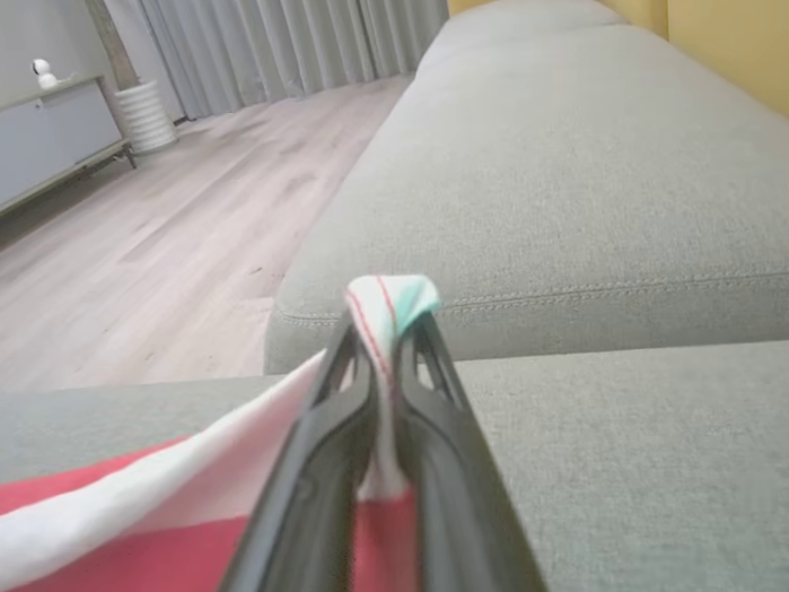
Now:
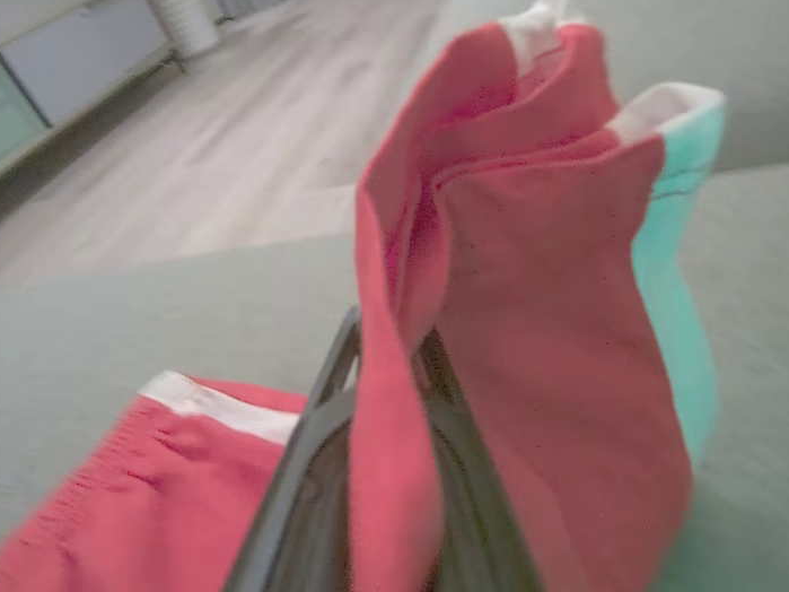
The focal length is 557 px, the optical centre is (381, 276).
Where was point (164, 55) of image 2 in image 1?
[117, 150]
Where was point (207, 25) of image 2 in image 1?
[164, 124]
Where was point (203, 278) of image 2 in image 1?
[61, 426]
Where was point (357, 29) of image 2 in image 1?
[306, 143]
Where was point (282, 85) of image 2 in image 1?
[228, 189]
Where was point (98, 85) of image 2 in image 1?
[43, 174]
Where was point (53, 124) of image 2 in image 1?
out of view
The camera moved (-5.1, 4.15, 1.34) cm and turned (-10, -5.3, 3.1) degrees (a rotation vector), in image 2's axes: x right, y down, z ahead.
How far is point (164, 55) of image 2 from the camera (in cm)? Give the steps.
Match in image 1: (117, 150)
Lens distortion: small
Corrected for the turn = (117, 150) rotated by (10, 5.3, -3.1) degrees = (157, 64)
Parallax in y = 64 − 55 = 9 px, too small to triangulate
Depth by eye ≈ 277.3 cm
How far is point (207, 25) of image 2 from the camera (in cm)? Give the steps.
Match in image 1: (164, 124)
Lens distortion: small
Corrected for the turn = (164, 124) rotated by (10, 5.3, -3.1) degrees = (199, 32)
Parallax in x = 199 − 207 = -8 px, too small to triangulate
Depth by eye ≈ 311.7 cm
